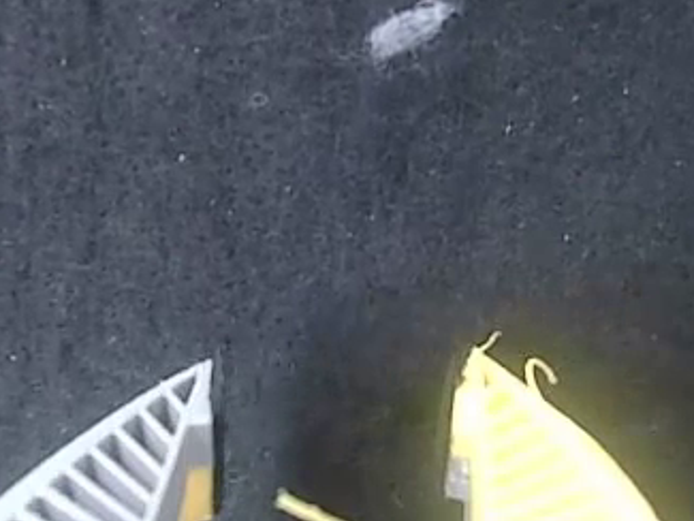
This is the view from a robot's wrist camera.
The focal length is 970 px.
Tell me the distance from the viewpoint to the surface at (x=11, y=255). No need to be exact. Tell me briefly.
The camera is 15 centimetres from the surface at (x=11, y=255).
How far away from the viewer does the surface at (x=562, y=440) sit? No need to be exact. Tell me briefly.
The depth is 11 centimetres.
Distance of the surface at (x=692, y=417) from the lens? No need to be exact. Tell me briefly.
The camera is 13 centimetres from the surface at (x=692, y=417).
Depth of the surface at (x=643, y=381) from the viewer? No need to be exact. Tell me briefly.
The camera is 13 centimetres from the surface at (x=643, y=381).
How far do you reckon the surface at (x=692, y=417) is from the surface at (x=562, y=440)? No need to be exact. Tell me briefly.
Somewhere around 3 centimetres.
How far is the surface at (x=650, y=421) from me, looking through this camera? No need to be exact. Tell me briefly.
I'd say 13 centimetres.
